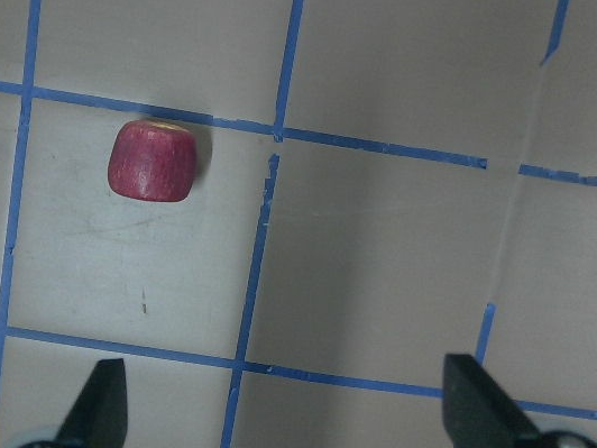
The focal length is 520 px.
Relative to the gripper, how far over to the left or right is the red apple? Measure in centimeters. A rough figure will do.

left 9 cm

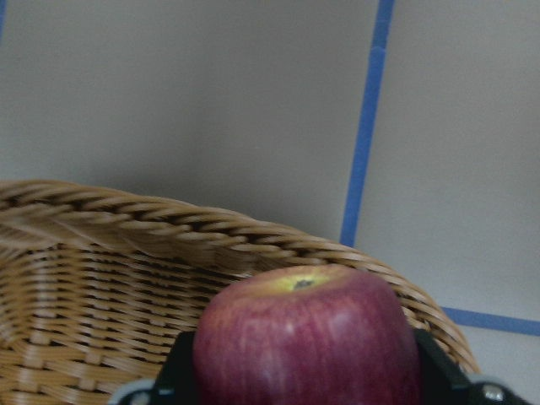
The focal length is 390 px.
Relative to the gripper, how far over to the left or right is the shallow oval light-brown wicker basket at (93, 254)? Measure in centimeters. A rough figure will do.

left 11 cm

